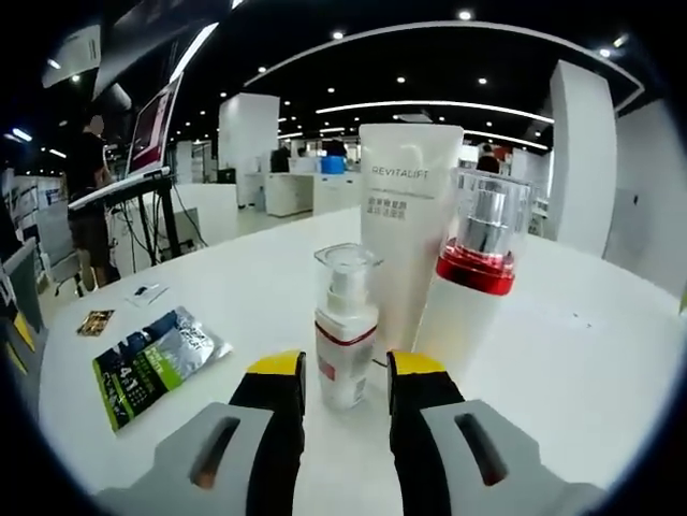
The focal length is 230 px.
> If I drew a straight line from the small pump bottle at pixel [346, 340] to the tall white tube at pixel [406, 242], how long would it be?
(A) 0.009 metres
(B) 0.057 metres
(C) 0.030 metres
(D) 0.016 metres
B
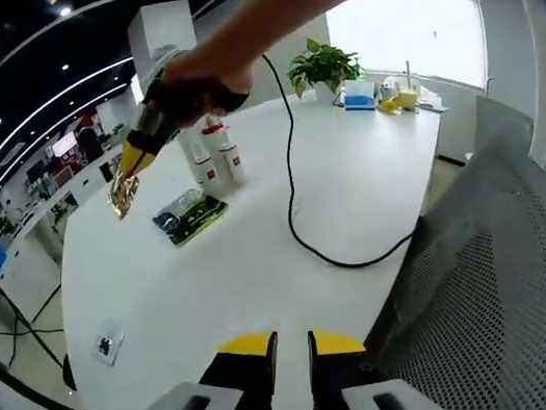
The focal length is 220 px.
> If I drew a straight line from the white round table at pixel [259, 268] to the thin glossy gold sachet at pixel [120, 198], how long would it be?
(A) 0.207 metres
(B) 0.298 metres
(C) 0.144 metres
A
